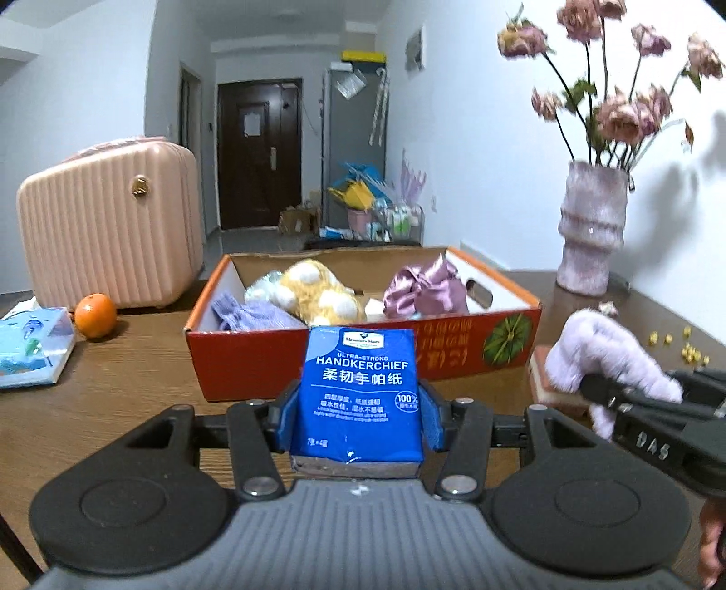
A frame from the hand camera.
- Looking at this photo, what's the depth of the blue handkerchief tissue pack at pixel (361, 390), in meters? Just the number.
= 0.137
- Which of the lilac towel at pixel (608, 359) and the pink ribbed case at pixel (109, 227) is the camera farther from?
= pink ribbed case
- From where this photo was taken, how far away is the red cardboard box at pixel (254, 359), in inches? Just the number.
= 10.1
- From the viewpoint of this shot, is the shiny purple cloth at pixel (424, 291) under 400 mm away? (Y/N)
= Y.
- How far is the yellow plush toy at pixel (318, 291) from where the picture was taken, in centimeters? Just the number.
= 32.6
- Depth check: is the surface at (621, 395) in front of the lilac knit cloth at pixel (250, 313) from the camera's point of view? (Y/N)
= Y.
